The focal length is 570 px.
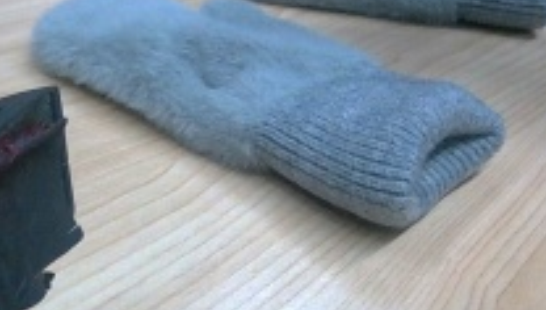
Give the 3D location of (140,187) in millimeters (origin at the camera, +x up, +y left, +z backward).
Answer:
(-11, 48, -213)

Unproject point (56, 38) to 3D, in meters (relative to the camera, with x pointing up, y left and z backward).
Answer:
(0.057, 0.105, -0.276)

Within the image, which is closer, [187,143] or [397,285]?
[397,285]

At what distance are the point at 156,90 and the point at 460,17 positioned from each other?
22.1 cm

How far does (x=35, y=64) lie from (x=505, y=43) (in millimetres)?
275

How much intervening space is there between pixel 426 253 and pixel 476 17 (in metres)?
0.223

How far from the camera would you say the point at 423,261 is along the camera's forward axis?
189 millimetres

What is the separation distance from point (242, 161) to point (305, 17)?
17.3 cm

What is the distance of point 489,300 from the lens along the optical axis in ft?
0.578

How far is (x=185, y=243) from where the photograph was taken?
0.624 ft

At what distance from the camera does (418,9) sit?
359mm

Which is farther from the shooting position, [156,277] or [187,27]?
[187,27]

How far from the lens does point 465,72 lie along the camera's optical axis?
0.311 m

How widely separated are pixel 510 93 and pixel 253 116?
0.151 meters

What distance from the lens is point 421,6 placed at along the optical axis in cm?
35.7

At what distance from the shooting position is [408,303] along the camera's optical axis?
17.4cm

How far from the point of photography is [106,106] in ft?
0.851

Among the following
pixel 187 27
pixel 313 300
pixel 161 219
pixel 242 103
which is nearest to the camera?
pixel 313 300

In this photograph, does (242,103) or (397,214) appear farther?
(242,103)

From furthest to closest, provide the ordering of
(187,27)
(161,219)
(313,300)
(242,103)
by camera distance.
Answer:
(187,27) > (242,103) > (161,219) > (313,300)

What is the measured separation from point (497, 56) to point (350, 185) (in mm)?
193

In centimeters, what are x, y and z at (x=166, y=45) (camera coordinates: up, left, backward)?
(5.0, 4.9, -26.0)

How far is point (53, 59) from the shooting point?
0.272 meters
